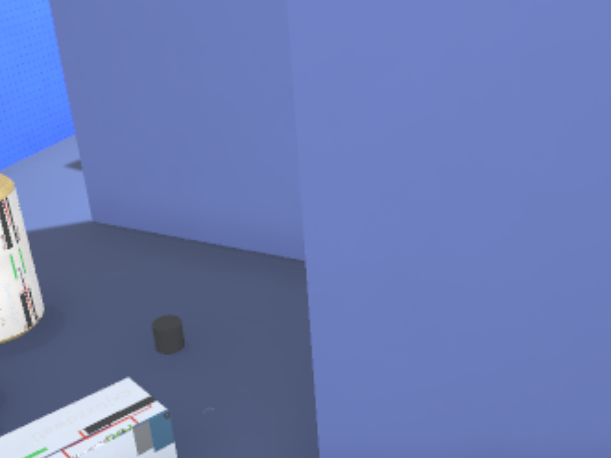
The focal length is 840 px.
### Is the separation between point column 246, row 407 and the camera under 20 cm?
no

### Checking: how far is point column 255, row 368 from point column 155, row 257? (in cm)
about 20.0 cm

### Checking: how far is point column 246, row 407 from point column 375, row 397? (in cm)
about 12.9 cm

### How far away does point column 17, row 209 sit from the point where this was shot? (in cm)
about 60.6 cm

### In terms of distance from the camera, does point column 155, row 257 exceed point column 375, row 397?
yes

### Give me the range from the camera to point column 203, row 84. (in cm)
about 67.4 cm

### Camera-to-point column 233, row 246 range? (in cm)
about 72.9 cm

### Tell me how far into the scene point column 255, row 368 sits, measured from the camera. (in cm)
about 56.6 cm

